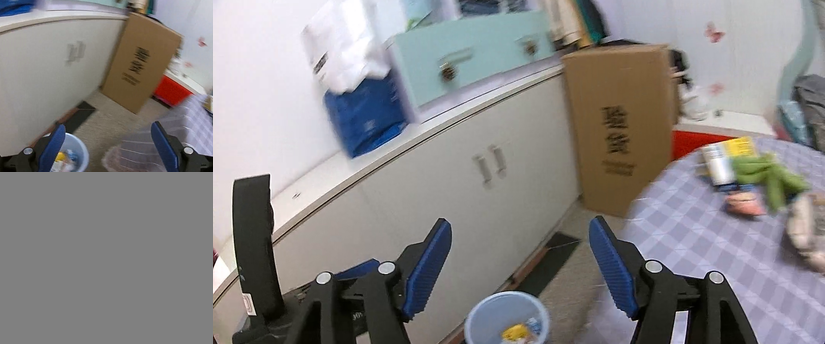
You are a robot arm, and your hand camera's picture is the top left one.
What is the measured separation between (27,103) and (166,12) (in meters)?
1.60

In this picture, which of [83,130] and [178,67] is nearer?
[83,130]

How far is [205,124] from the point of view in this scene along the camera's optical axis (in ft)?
0.91

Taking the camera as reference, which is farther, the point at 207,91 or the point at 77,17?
the point at 207,91

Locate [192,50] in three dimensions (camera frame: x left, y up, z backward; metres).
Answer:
(-1.035, 0.439, -1.293)

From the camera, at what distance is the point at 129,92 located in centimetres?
116.1

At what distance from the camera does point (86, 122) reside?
1.00m

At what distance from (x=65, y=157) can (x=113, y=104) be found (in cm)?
69.5

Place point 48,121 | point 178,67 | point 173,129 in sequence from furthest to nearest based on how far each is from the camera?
1. point 178,67
2. point 48,121
3. point 173,129

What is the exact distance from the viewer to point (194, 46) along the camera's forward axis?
126.5 cm

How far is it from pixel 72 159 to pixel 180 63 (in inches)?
54.14

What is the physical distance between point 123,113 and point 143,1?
1.04m

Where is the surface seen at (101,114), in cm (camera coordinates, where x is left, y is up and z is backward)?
(4.5, -24.4, -110.8)

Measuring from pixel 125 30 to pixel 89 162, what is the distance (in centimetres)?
98.5

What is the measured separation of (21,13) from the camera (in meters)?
0.37

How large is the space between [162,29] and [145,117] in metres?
0.84

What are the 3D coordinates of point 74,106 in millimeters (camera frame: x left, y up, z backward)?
(256, -160, -1010)

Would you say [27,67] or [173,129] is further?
[27,67]

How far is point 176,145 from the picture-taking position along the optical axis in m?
0.08

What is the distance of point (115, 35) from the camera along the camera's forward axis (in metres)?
0.94

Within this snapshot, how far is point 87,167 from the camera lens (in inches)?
28.49

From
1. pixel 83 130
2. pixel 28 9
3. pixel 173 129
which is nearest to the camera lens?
pixel 173 129

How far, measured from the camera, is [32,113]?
57.1 cm
